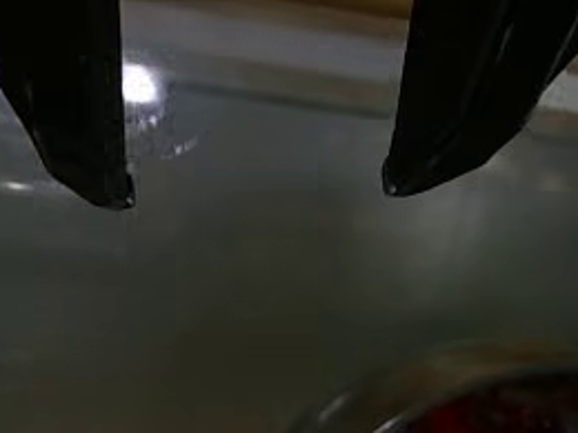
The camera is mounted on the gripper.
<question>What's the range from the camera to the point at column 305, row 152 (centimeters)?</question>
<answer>30.1 centimeters.</answer>
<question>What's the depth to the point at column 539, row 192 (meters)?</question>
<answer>0.336 meters.</answer>
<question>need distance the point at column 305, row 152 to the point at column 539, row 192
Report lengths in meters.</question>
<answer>0.093 meters.</answer>
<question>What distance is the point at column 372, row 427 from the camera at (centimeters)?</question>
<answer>24.2 centimeters.</answer>
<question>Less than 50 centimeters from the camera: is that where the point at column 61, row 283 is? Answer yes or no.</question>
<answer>Yes.</answer>
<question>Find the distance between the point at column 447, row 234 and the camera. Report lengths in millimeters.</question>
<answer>328 millimeters.</answer>
